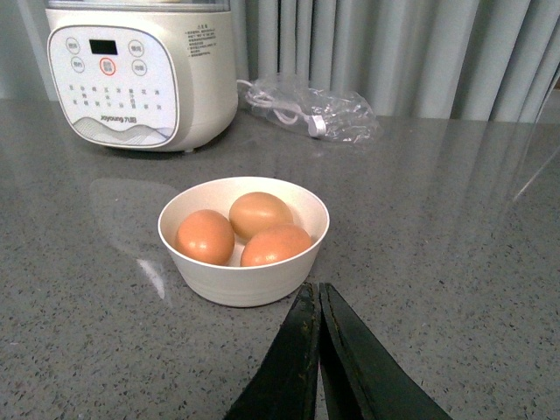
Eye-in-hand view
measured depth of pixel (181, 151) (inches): 19
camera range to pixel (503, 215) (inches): 14
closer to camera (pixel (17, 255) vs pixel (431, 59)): pixel (17, 255)
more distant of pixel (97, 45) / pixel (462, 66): pixel (462, 66)
